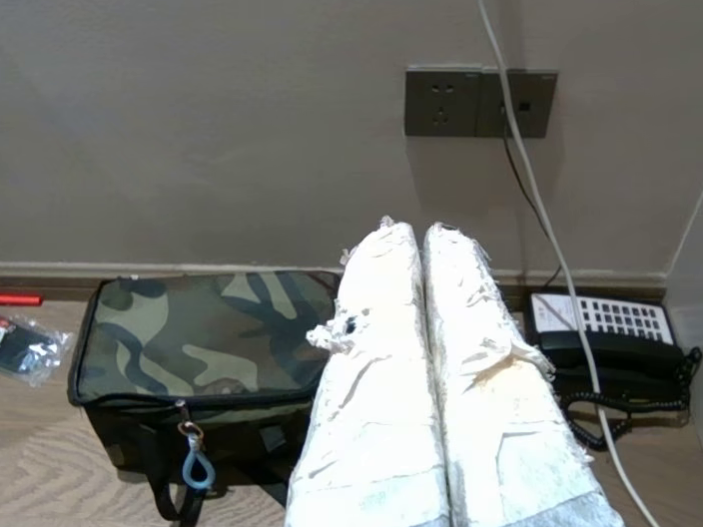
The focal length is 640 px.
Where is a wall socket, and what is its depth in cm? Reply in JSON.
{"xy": [451, 94], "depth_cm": 77.7}
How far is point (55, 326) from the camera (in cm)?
103.4
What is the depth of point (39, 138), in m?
0.85
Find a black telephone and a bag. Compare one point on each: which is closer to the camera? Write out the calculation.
Black telephone: pixel (646, 368), depth ≈ 89.8 cm
Bag: pixel (194, 378), depth ≈ 74.7 cm
Compare the depths: 74.7 < 89.8
Answer: bag
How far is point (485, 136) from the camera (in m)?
0.82
